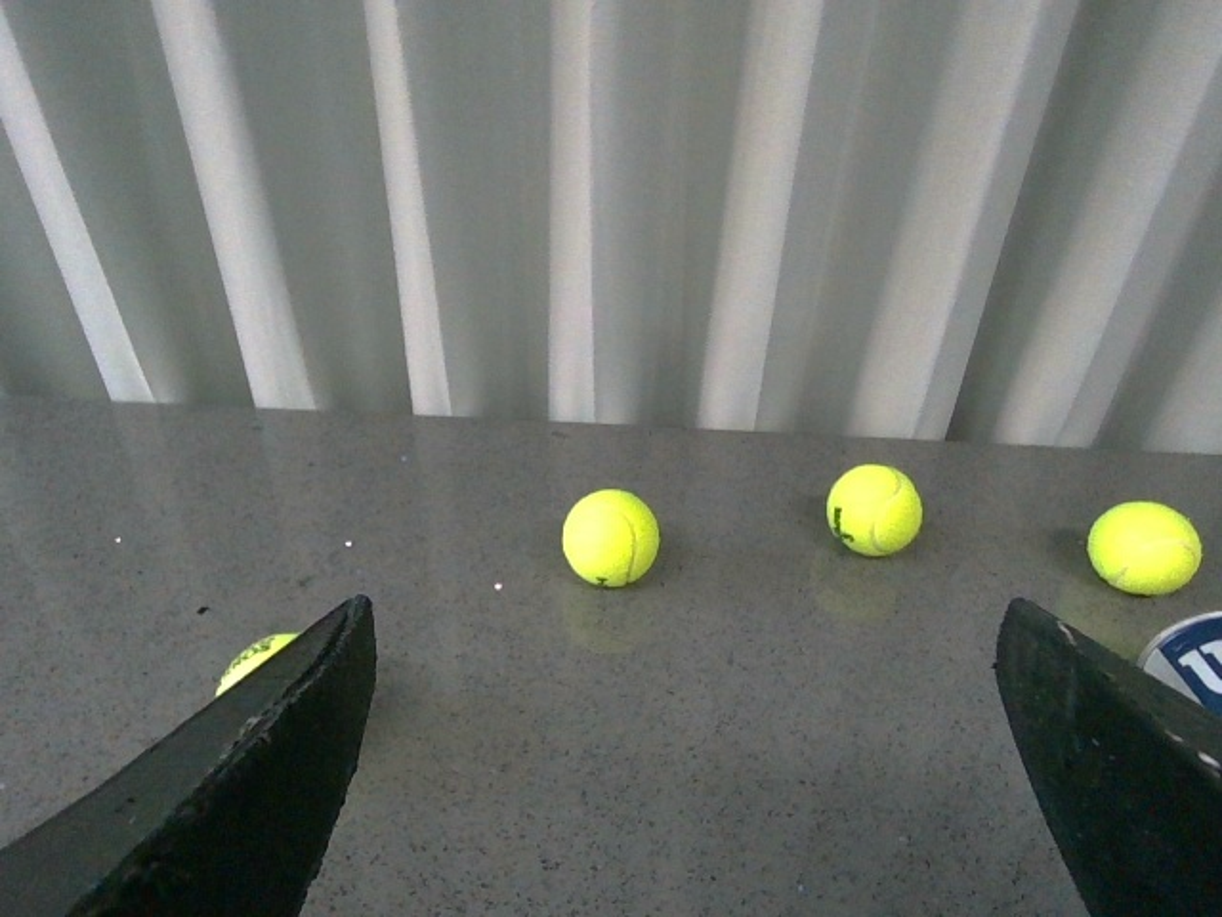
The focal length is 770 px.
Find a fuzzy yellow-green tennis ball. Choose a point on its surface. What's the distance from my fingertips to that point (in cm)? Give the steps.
Where the fingertips would meet: at (677, 630), depth ≈ 10.2 cm
Fuzzy yellow-green tennis ball: at (1142, 545), depth ≈ 53.2 cm
Forward = object depth - fingertip depth = 53.2 - 10.2 = 43.0 cm
Right of the fingertips ≈ 36.6 cm
Down from the fingertips ≈ 3.2 cm
Straight-line distance = √(forward² + right² + down²) = √(43.0² + 36.6² + 3.2²) = 56.6 cm
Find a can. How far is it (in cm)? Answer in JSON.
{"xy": [1198, 639], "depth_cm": 37.4}
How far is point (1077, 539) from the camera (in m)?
0.62
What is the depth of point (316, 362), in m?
0.73
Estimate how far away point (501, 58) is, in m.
0.59
